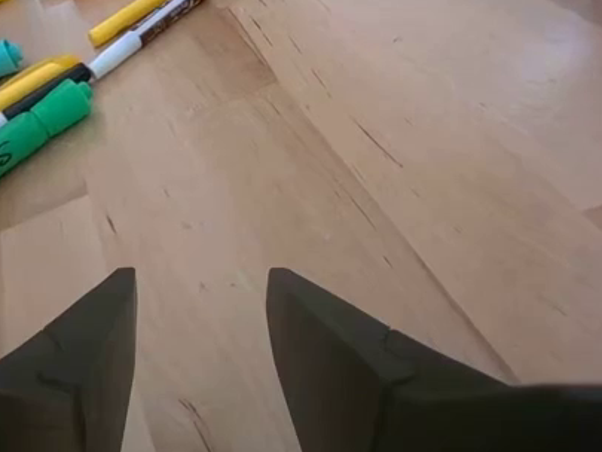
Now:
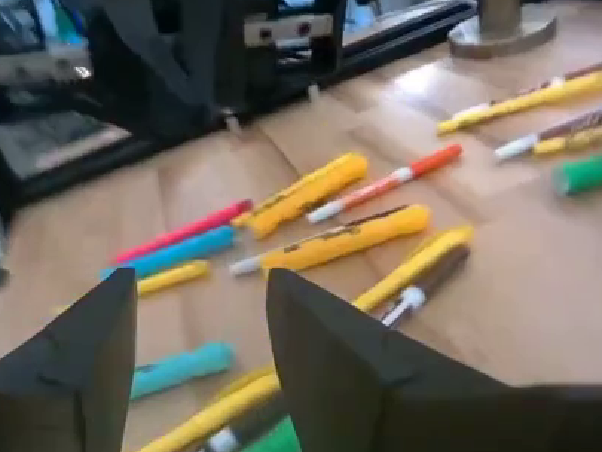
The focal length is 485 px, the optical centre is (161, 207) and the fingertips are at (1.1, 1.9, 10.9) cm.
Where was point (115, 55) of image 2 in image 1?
out of view
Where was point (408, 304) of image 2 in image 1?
out of view
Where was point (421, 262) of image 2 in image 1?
out of view
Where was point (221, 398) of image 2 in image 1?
[2, 89]
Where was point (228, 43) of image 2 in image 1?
out of view
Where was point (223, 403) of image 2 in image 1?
[2, 92]
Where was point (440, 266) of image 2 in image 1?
out of view
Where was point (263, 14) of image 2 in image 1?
out of view
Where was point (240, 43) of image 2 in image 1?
out of view
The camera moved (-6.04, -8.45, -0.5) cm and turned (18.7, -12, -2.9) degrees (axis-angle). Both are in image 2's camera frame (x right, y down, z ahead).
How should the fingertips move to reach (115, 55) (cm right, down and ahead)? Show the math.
In image 1: out of view, so can't triangulate
Depth by eye ≈ 21.7 cm
Right of the camera = (x - centre x) · depth / focal length = (115 - 161) · 21.7 / 485 = -2.1 cm
Down from the camera = (y - centre y) · depth / focal length = (55 - 207) · 21.7 / 485 = -6.8 cm
Offset = (right, down, depth) - fingertips = (-2.1, -6.8, 21.7) - (1.1, 1.9, 10.9) = (-3.2, -8.7, 10.8) cm
Between the fingers? no
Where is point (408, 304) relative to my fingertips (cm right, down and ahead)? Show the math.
In image 1: out of view, so can't triangulate
Depth by eye ≈ 27.8 cm
Right of the camera = (x - centre x) · depth / focal length = (408 - 161) · 27.8 / 485 = 14.2 cm
Down from the camera = (y - centre y) · depth / focal length = (304 - 207) · 27.8 / 485 = 5.6 cm
Offset = (right, down, depth) - fingertips = (14.2, 5.6, 27.8) - (1.1, 1.9, 10.9) = (13.1, 3.7, 16.9) cm
Between the fingers? no
